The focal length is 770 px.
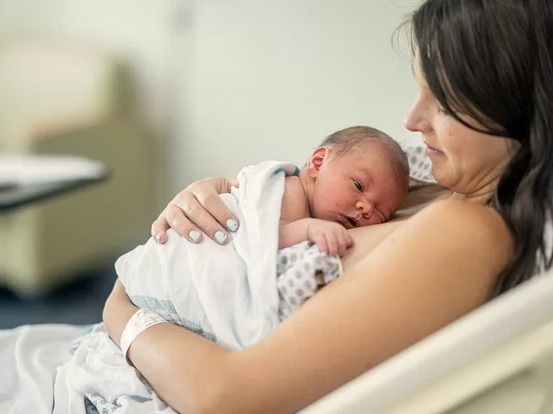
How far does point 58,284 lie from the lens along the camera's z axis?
9.69ft

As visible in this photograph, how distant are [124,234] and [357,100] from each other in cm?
195

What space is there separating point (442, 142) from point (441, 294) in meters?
0.21

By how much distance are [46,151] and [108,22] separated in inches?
34.9

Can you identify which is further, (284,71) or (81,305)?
(81,305)

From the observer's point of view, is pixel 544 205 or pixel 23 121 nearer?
pixel 544 205

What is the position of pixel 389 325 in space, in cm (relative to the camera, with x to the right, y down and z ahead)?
(11, 12, 79)

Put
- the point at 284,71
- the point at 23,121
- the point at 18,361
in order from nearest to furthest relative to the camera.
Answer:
the point at 18,361, the point at 284,71, the point at 23,121

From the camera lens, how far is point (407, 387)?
0.70 m

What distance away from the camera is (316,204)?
1022 mm

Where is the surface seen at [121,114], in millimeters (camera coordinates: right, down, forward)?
(-703, -420, 3485)

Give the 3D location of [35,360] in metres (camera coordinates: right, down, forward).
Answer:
(-0.33, 0.21, 1.07)

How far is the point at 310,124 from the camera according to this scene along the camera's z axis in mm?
1325

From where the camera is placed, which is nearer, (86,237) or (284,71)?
(284,71)

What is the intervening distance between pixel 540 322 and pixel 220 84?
7.29 ft

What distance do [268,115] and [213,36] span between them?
1.51m

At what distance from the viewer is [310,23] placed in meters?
1.57

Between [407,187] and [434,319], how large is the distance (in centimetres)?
31

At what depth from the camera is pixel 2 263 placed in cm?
292

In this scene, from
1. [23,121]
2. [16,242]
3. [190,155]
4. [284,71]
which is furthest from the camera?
[23,121]

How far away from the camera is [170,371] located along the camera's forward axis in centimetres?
83

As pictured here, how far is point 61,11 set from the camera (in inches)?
148

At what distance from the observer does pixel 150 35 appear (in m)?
3.59
